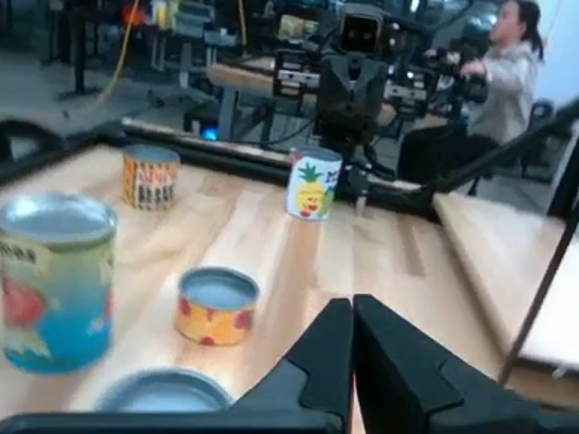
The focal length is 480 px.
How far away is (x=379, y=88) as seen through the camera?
0.554 metres

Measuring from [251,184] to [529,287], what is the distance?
42.0 cm

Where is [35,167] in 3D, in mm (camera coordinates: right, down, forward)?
(-322, -62, 621)

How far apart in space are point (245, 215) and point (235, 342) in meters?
0.268

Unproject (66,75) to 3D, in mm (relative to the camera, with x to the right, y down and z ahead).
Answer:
(-2050, -1302, 4532)

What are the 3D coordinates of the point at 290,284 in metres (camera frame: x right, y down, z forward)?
(0.001, 0.068, 0.485)

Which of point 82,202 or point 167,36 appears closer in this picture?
point 82,202

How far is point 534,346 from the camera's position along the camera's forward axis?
37.4cm

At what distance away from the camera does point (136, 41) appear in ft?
13.261

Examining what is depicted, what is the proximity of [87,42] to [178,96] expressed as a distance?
889mm

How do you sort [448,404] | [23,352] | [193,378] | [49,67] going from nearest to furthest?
[448,404] < [193,378] < [23,352] < [49,67]

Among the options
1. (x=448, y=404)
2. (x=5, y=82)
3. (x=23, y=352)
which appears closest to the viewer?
(x=448, y=404)

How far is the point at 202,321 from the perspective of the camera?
364 millimetres

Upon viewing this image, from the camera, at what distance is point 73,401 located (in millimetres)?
297

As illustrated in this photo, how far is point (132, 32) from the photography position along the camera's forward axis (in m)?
4.008

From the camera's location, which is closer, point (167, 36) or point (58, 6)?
point (167, 36)

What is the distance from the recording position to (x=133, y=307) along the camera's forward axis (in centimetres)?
39.9

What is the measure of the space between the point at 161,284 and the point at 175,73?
3912mm

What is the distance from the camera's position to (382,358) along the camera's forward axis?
7.7cm

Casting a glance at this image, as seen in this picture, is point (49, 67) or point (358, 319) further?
point (49, 67)

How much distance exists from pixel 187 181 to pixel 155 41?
3.692 m

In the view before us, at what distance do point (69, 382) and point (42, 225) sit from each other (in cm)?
10.3

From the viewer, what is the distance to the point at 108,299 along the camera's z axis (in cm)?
32.6
